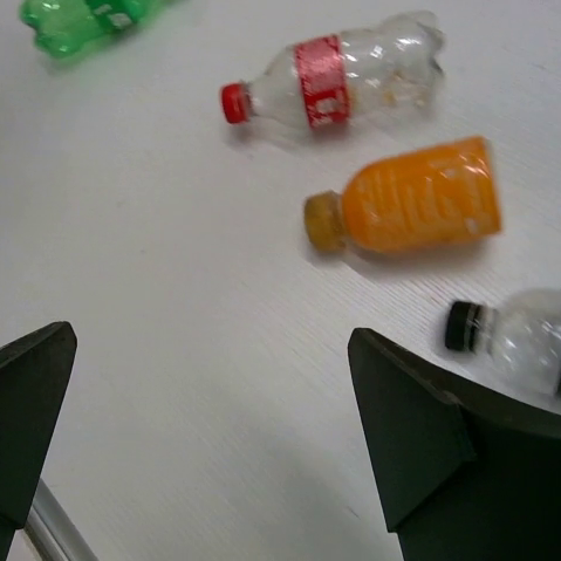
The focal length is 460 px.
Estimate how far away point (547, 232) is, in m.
0.304
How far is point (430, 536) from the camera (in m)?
0.090
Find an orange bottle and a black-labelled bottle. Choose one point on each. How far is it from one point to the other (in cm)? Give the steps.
Orange bottle: at (431, 196), depth ≈ 26.5 cm
Black-labelled bottle: at (542, 339), depth ≈ 24.4 cm
Difference in the image plane ≈ 9.6 cm
Depth difference = 26.5 - 24.4 = 2.1 cm
Distance = √(difference in the image plane² + depth difference²) = √(9.6² + 2.1²) = 9.8 cm
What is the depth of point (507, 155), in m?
0.325
